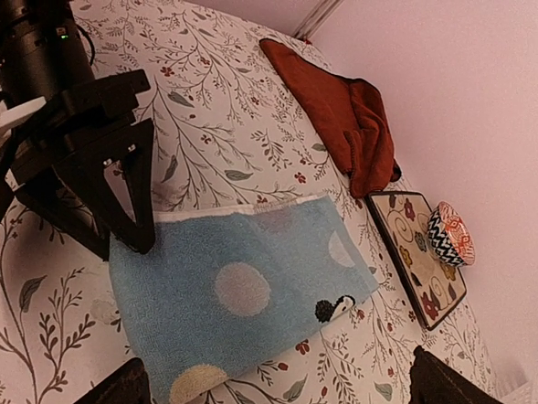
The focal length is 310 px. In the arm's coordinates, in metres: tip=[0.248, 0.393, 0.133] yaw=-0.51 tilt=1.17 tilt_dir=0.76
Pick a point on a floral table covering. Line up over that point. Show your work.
Floral table covering: at (237, 141)
Where the gripper would land: (182, 389)
Offset right in the picture ≈ 0.029 m
Offset up in the picture ≈ 0.255 m
Picture right, in the arm's axes = (cos(yaw), sin(yaw)) = (cos(-0.51), sin(-0.51)) = (0.873, -0.488)
Picture up, in the arm's axes = (-sin(yaw), cos(yaw)) = (0.488, 0.873)
Move = offset right × picture right + offset up × picture up = 0.029 × (0.873, -0.488) + 0.255 × (0.488, 0.873) = (0.150, 0.208) m
Target = tip + move = (0.248, 0.393) + (0.150, 0.208) = (0.398, 0.601) m
Length of the move = √(0.150² + 0.208²) = 0.256 m
Already lined up (within 0.02 m)? 0.256 ≥ 0.02, so no
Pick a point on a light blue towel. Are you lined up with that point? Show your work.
Light blue towel: at (237, 282)
Where the gripper would land: (182, 389)
Offset right in the picture ≈ 0.035 m
Offset up in the picture ≈ 0.084 m
Picture right, in the arm's axes = (cos(yaw), sin(yaw)) = (cos(-0.51), sin(-0.51)) = (0.873, -0.488)
Picture up, in the arm's axes = (-sin(yaw), cos(yaw)) = (0.488, 0.873)
Move = offset right × picture right + offset up × picture up = 0.035 × (0.873, -0.488) + 0.084 × (0.488, 0.873) = (0.072, 0.056) m
Target = tip + move = (0.248, 0.393) + (0.072, 0.056) = (0.320, 0.449) m
Length of the move = √(0.072² + 0.056²) = 0.091 m
Lined up (within 0.02 m)? 0.091 ≥ 0.02, so no
